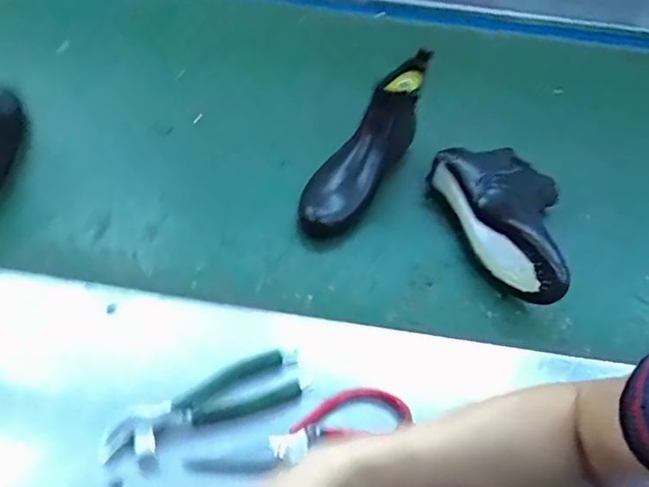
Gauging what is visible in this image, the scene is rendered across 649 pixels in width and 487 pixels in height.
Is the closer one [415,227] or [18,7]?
[415,227]

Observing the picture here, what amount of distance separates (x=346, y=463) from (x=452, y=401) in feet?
0.89

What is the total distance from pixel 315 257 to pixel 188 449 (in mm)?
275

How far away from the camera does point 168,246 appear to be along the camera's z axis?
2.193ft

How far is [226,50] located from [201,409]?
2.569 ft

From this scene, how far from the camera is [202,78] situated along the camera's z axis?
107.6 centimetres

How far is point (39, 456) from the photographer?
476 millimetres

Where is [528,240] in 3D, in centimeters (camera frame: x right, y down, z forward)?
(23.0, -0.3, 62.8)

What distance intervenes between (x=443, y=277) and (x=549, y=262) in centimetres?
12.1

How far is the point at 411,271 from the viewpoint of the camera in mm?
671

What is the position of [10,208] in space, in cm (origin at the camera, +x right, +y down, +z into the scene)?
(-43.0, -4.8, 74.5)

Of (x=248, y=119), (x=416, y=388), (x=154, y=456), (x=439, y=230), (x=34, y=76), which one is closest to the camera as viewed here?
(x=154, y=456)

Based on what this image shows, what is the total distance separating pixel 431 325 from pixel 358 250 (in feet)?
0.44

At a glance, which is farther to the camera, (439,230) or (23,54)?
(23,54)

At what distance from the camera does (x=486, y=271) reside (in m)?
0.67

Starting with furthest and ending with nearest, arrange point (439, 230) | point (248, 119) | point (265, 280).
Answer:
1. point (248, 119)
2. point (439, 230)
3. point (265, 280)

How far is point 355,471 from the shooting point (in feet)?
1.12

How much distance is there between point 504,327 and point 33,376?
1.600 feet

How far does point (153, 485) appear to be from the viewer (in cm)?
47.0

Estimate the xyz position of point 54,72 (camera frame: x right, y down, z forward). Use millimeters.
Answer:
(-599, -380, 1210)

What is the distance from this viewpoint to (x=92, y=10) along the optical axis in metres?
1.21

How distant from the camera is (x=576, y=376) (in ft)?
1.89

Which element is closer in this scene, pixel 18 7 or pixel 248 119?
pixel 248 119
